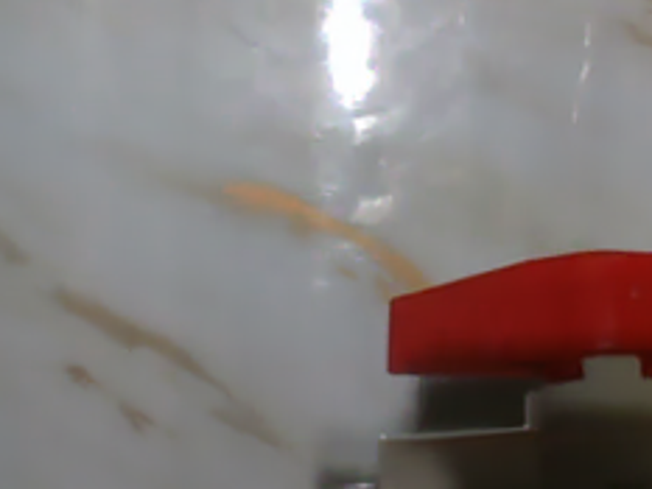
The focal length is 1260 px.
[request] Estimate, in the real 3D scene, the distance from the point at (186, 347) to the point at (541, 115). (in cm)
[reply] roughly 16.2 cm
[request] camera to the point at (253, 4) distance pls
(in cm)
[reply] roughly 48.0 cm
[request] Depth reading at the point at (298, 146)? (in cm)
[reply] roughly 48.3 cm
[request] Tell me the distance between the point at (298, 146) and the point at (381, 23). (in cm)
[reply] roughly 5.7 cm
[request] What depth would a depth sensor at the camera report for the point at (457, 68)? (in cm)
[reply] roughly 47.8 cm
[request] Work out how far the point at (186, 347) is from the camera's viewpoint. (in cm)
[reply] roughly 48.9 cm
[request] What distance is the point at (309, 18) from the camera at? (in cm)
[reply] roughly 48.0 cm
[request] Along the viewing direction, how far away is the point at (381, 23)? (in cm)
[reply] roughly 47.8 cm
